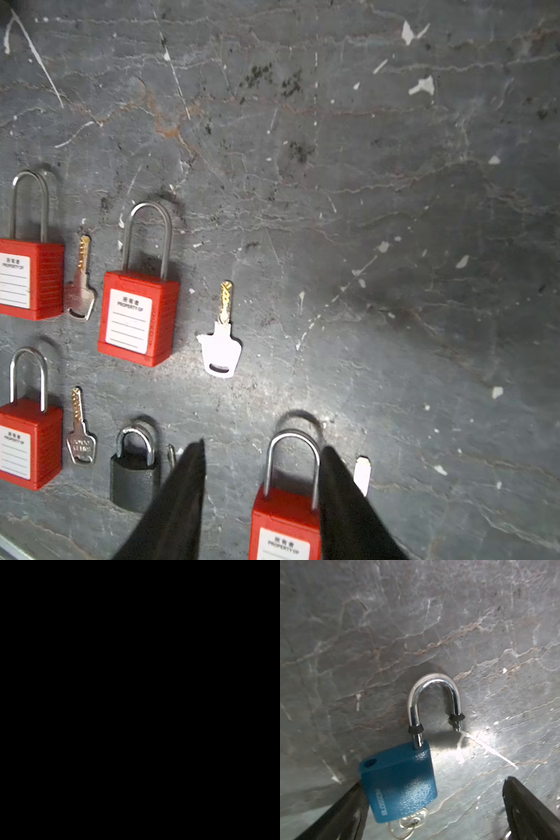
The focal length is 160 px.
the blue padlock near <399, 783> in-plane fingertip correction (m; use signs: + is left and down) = +0.019, -0.013
